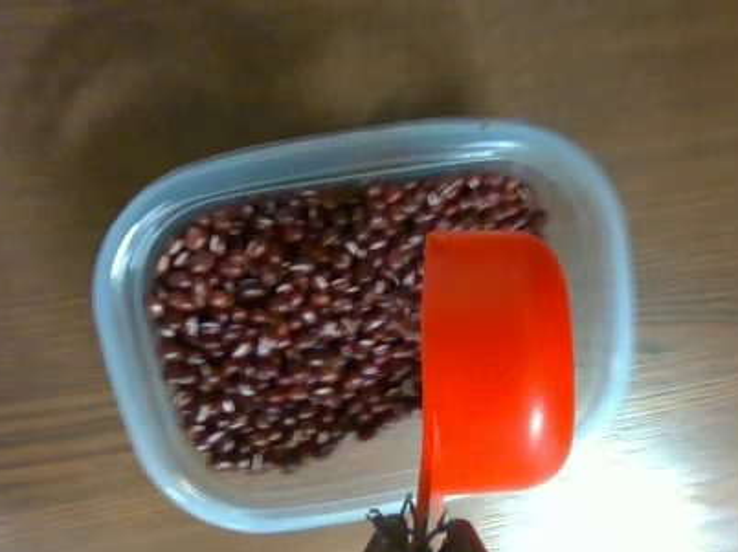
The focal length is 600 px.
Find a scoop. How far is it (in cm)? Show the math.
Pixel: (496, 309)
Endpoints: (494, 492), (501, 232)
Size in the image = sqrt((501 - 494)^2 + (492 - 232)^2) = 260 px
Physical size: about 5.5 cm
Distance from the camera = focal length * physical size / size in the image = 600 * 5.5 / 260 = 12.7 cm
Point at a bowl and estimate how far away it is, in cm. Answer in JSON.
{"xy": [360, 483], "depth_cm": 20.3}
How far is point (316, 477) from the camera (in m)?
0.204
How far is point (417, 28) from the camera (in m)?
0.232
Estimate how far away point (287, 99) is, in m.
0.230
